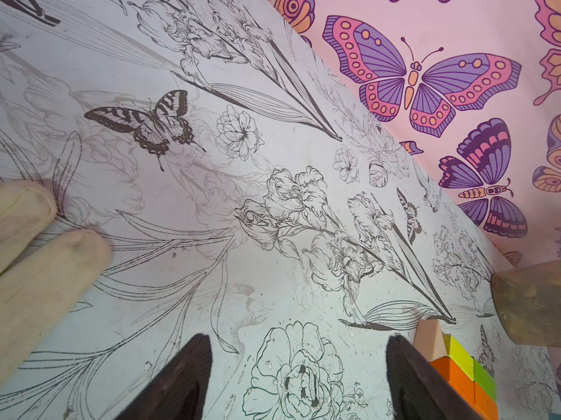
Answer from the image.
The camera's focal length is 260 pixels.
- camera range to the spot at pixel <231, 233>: 24.7 cm
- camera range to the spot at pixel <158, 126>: 24.4 cm
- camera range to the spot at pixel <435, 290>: 40.6 cm
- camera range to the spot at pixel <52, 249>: 16.7 cm
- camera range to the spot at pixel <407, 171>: 48.9 cm
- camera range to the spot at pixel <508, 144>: 47.4 cm
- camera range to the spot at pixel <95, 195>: 20.0 cm
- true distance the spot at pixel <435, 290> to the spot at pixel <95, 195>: 45.8 cm
